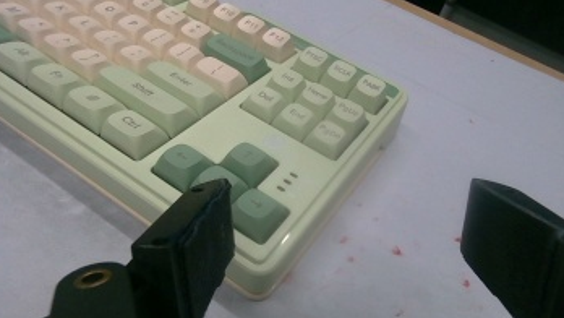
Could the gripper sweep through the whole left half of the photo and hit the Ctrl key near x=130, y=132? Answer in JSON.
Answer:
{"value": "yes"}
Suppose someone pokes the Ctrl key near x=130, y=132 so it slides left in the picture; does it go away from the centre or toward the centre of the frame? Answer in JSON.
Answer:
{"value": "away from the centre"}
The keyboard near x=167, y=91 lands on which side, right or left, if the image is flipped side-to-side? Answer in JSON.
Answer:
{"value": "right"}
